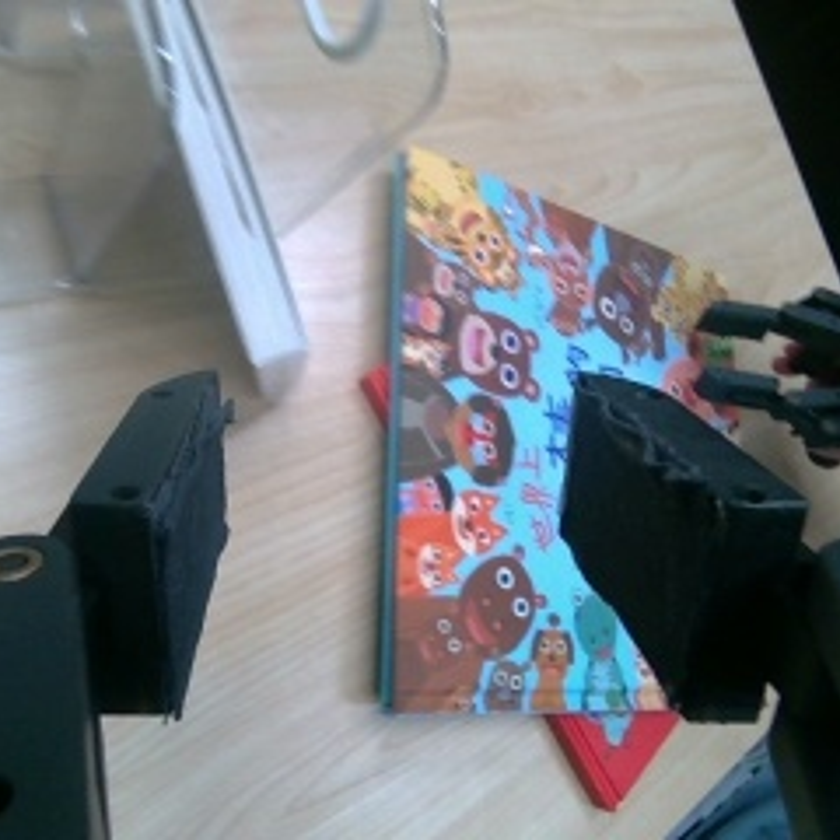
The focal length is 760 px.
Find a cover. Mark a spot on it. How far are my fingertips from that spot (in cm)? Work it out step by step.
Where the fingertips would meet: at (389, 433), depth ~ 11.2 cm
Cover: at (540, 299), depth ~ 40.2 cm
Ahead = object depth - fingertip depth = 40.2 - 11.2 = 29.0 cm
Right of the fingertips ~ 10.6 cm
Down from the fingertips ~ -6.6 cm
Distance = sqrt(ahead**2 + right**2 + down**2) = sqrt(29.0**2 + 10.6**2 + (-6.6)**2) = 31.6 cm
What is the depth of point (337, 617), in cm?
32.9
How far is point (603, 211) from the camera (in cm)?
48.0
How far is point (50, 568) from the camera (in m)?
0.068
